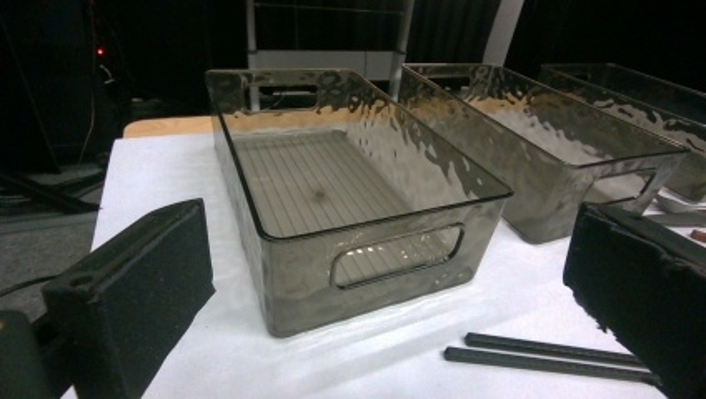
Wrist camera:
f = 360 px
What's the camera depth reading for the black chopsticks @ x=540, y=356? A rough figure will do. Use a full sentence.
From where the picture was taken, the black chopsticks @ x=540, y=356 is about 216 mm away.

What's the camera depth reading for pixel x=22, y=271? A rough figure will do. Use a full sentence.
From where the picture was taken, pixel x=22, y=271 is about 978 mm away.

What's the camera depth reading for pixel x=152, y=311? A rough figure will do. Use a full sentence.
From where the picture was taken, pixel x=152, y=311 is about 67 mm away.

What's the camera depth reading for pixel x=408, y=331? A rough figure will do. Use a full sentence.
From where the picture was taken, pixel x=408, y=331 is about 218 mm away.

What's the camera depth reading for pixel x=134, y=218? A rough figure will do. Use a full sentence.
From where the picture was taken, pixel x=134, y=218 is about 277 mm away.

